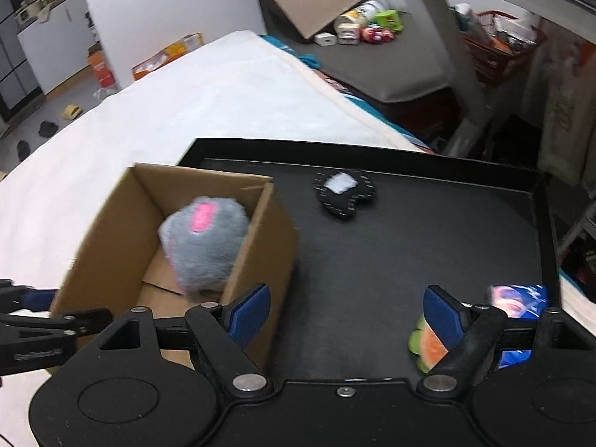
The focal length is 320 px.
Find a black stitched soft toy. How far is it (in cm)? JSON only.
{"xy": [338, 190], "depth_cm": 31.9}
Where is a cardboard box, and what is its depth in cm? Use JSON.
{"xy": [121, 268], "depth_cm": 24.7}
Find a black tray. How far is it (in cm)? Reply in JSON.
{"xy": [466, 227], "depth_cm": 30.5}
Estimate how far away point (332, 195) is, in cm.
32.0
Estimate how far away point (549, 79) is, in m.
0.496
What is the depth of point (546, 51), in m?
0.478
